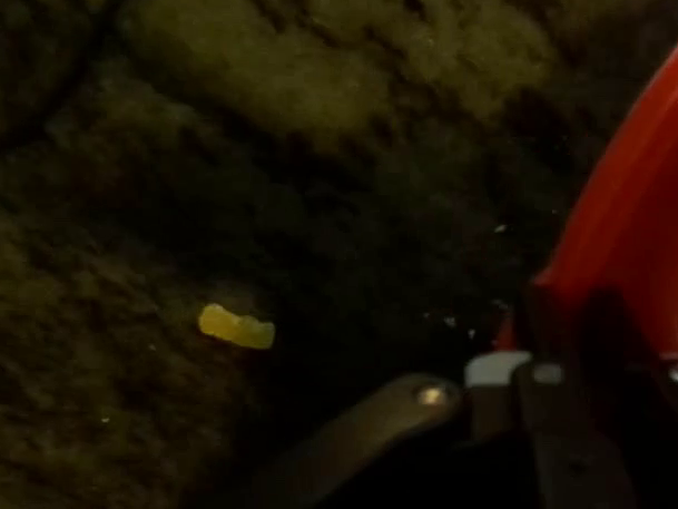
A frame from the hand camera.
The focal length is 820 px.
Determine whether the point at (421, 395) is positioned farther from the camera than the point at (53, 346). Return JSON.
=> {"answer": false}
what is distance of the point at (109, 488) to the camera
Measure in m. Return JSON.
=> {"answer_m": 0.384}
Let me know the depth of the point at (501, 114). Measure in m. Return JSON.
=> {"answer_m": 0.286}
